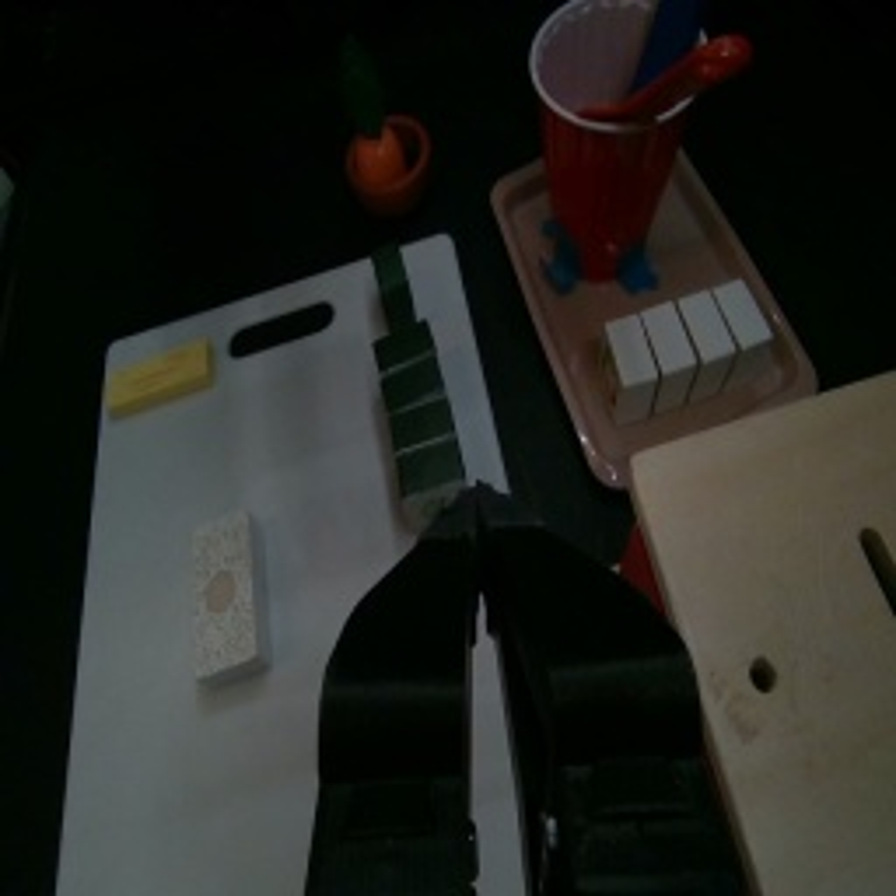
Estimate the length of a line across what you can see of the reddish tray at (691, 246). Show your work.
Actual size ≈ 14.9 cm
Edges: (544, 342), (738, 245)
Apparent size = √((738 - 544)² + (342 - 245)²) = 217 px
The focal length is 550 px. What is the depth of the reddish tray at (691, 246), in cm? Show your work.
Distance from the camera = focal length × actual size / apparent size = 550 × 14.9 / 217 = 37.8 cm
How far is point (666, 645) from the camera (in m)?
0.076
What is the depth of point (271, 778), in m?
0.298
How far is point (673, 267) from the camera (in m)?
0.397
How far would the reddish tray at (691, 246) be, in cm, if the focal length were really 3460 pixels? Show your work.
Distance from the camera = focal length × actual size / apparent size = 3460 × 14.9 / 217 = 237.6 cm
